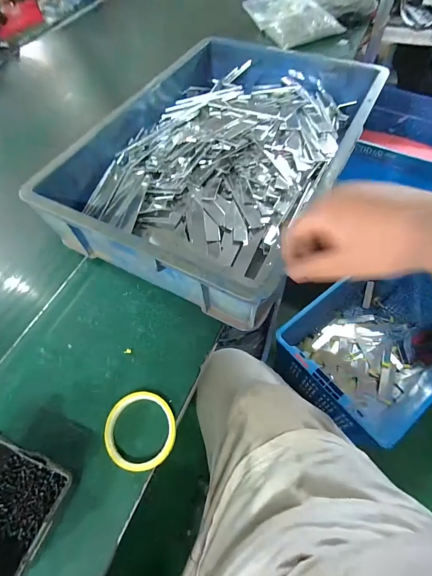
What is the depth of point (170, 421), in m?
0.388
